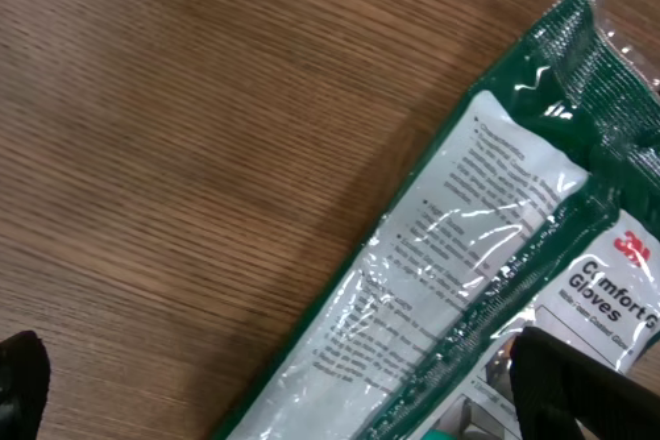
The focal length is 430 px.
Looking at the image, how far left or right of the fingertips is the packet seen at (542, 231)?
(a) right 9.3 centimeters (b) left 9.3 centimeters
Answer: a
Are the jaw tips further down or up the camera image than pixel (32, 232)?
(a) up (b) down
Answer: b
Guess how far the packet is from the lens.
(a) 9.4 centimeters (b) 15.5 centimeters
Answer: b
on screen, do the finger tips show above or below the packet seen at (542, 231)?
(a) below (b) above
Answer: a
